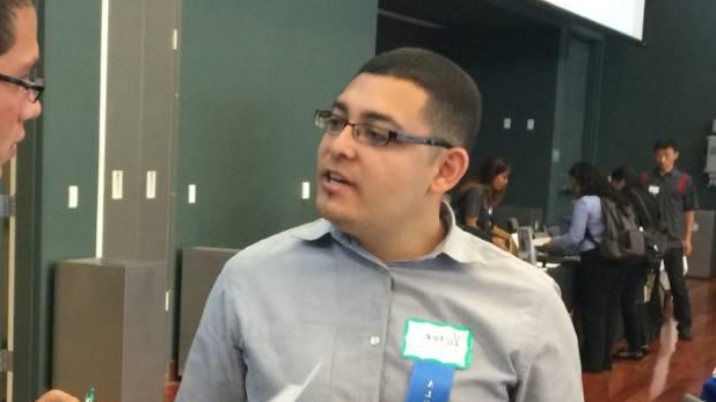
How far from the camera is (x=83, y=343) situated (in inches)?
224

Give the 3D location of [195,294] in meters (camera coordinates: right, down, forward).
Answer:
(-1.00, 0.58, 6.94)

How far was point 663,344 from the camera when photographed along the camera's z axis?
9.44 m

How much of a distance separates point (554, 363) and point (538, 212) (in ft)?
41.5

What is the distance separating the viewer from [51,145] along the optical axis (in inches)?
222

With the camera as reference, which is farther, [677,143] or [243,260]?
[677,143]

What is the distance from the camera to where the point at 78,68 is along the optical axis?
577 centimetres

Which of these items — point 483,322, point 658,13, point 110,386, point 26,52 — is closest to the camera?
point 26,52

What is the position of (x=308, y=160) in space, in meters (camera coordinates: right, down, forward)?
(-0.38, -0.30, 8.67)

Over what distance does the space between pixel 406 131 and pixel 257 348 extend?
14.9 inches

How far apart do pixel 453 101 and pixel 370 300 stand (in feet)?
1.06

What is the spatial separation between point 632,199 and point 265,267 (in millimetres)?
7281

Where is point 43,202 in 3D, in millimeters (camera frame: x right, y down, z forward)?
(-1587, 2, 5627)

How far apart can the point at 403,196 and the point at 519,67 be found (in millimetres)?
13429

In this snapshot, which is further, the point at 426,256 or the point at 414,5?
the point at 414,5

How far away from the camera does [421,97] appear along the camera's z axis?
169 centimetres

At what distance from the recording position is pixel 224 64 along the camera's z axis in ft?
24.6

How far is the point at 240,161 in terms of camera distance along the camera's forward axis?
7798 mm

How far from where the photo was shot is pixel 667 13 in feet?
51.4

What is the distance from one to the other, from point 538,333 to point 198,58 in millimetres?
5786

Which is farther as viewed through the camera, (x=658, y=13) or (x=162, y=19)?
(x=658, y=13)

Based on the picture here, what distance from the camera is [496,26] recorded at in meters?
14.5

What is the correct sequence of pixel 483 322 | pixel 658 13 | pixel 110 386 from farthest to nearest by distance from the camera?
pixel 658 13, pixel 110 386, pixel 483 322
